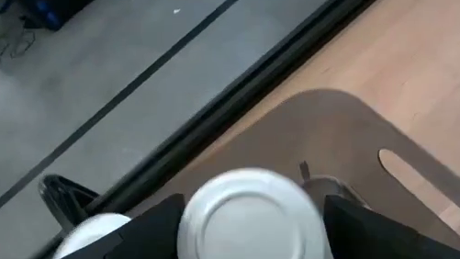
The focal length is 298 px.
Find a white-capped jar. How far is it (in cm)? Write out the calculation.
Pixel: (245, 236)
Endpoints: (177, 243), (327, 243)
Size in pixels = 327 - 177 = 150 px
Real size: about 4.5 cm
Distance from the camera = focal length * real size / size in pixels = 298 * 4.5 / 150 = 8.9 cm
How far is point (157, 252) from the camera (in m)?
0.078
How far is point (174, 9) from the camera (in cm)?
192.4
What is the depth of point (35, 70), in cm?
218.9
